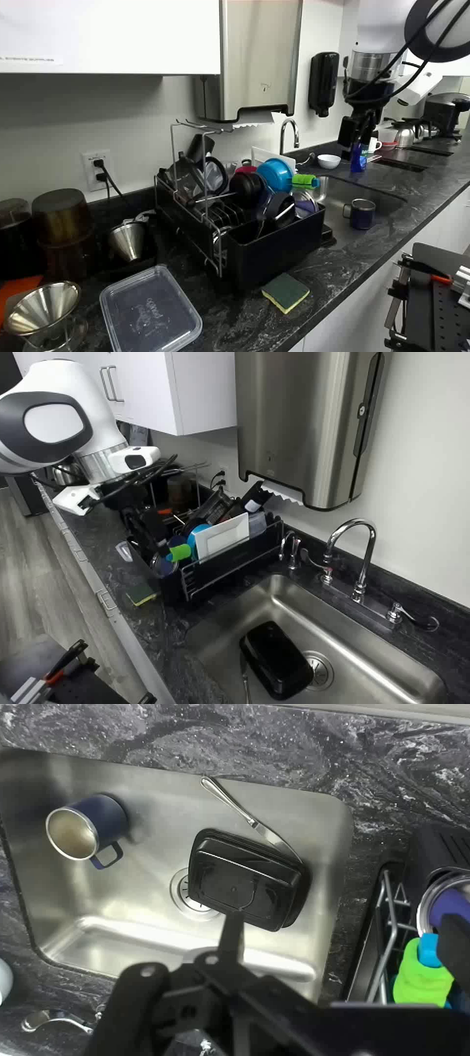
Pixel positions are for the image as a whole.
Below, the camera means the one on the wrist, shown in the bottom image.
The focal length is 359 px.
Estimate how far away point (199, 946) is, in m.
0.761
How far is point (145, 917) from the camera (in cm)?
76.1
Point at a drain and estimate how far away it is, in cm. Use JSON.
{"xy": [184, 902], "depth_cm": 72.4}
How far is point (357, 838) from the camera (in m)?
0.437
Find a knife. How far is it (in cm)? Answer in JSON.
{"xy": [253, 821], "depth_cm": 61.3}
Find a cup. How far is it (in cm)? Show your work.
Pixel: (94, 824)
Endpoints: (76, 860), (98, 794)
Span in the image = √((98 - 76)² + (860 - 794)²) = 70 px
Physical span ≈ 11.9 cm
Distance = focal length × physical span / span in the image = 359 × 11.9 / 70 = 61.0 cm
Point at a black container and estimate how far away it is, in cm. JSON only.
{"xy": [248, 880], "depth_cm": 63.3}
